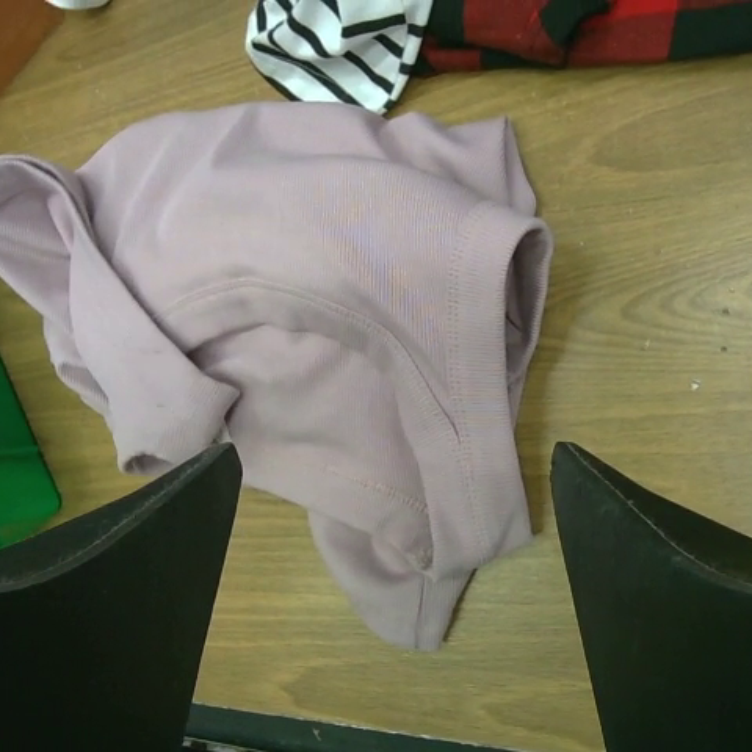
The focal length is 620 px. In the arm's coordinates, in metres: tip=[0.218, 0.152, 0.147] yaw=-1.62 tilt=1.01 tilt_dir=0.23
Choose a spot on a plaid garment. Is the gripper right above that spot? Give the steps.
Plaid garment: pixel (473, 35)
Going straight down, the gripper lands at: (510, 446)
Error right in the image: about -0.009 m
Error up in the image: about 0.173 m
Image right, in the arm's axes = (cos(yaw), sin(yaw)) = (cos(-1.62), sin(-1.62)) = (-0.049, -0.999)
Image up, in the arm's axes = (-sin(yaw), cos(yaw)) = (0.999, -0.049)
Move = error right * image right + error up * image up = -0.009 * (-0.049, -0.999) + 0.173 * (0.999, -0.049) = (0.173, 0.001) m
Target = tip + move = (0.218, 0.152) + (0.173, 0.001) = (0.391, 0.153) m
Length of the move = sqrt(0.173^2 + 0.001^2) = 0.173 m
Lined up (within 0.02 m)? 0.173 >= 0.02, so no
